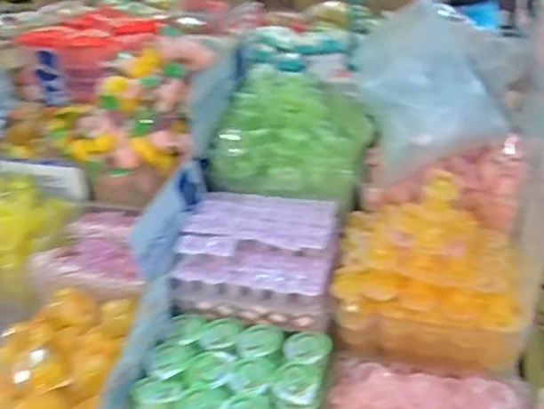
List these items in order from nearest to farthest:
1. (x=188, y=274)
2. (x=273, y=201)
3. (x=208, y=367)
(x=208, y=367) < (x=188, y=274) < (x=273, y=201)

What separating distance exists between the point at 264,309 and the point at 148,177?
415 millimetres

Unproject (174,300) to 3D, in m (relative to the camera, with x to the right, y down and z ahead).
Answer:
(-0.169, 0.167, 0.997)

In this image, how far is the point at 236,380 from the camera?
87.8 cm

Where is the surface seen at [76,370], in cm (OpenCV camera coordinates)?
(-31.3, 26.6, 92.5)

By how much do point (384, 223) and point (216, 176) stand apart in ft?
1.210

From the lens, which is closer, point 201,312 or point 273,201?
point 201,312

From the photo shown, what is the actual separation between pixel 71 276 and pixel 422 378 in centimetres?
63.3

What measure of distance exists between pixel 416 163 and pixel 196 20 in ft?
2.423

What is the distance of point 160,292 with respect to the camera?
38.12 inches

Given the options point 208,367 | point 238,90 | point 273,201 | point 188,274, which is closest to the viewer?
point 208,367

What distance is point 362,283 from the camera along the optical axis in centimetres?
93.1

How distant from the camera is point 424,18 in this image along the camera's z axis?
102.4cm

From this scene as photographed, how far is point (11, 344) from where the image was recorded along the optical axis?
38.04 inches

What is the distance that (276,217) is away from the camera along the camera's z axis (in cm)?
107.2

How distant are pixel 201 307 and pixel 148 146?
35.1cm

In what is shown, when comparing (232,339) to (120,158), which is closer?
(232,339)

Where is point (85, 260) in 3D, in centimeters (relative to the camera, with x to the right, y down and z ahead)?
(-36.5, 10.9, 112.9)

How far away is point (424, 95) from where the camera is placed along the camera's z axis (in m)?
1.021

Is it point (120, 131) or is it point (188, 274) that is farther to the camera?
point (120, 131)

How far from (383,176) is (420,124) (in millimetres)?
169

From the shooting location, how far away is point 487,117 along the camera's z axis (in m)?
1.032

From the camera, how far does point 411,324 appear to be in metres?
0.893
